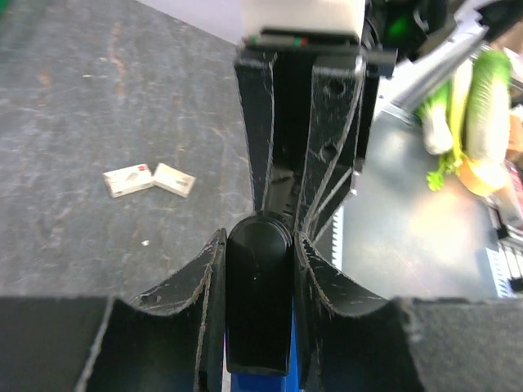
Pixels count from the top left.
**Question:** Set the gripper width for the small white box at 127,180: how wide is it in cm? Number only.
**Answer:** 3.4

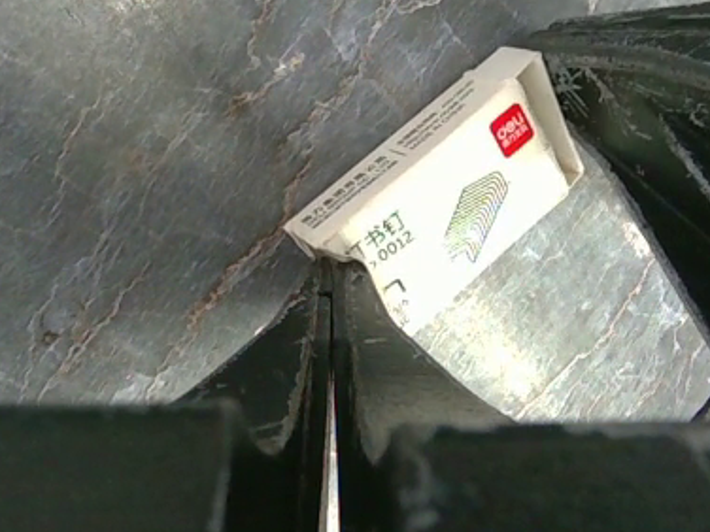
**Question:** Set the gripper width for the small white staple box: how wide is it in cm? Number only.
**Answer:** 3.4

